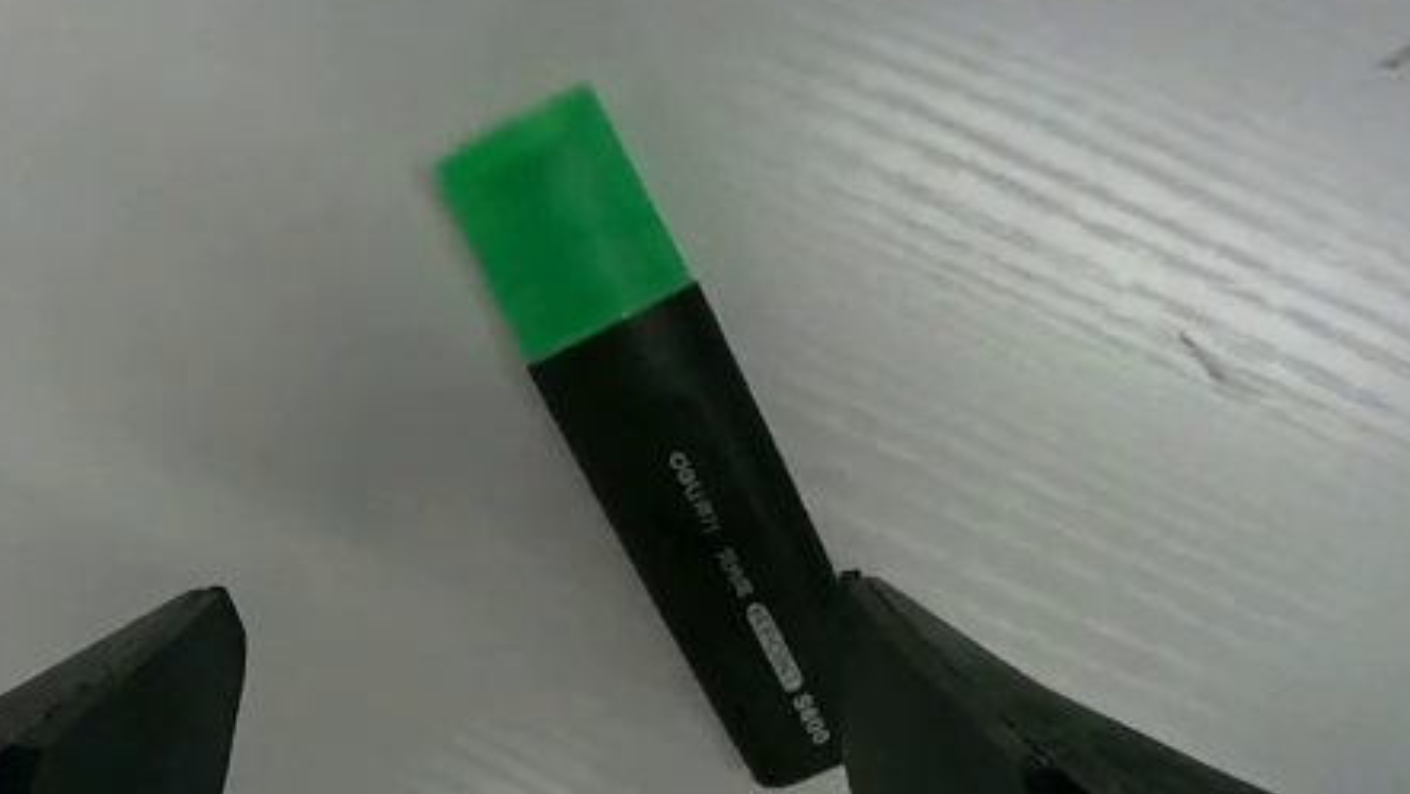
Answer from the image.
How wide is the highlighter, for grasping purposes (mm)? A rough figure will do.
27 mm
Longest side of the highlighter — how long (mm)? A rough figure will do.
106 mm
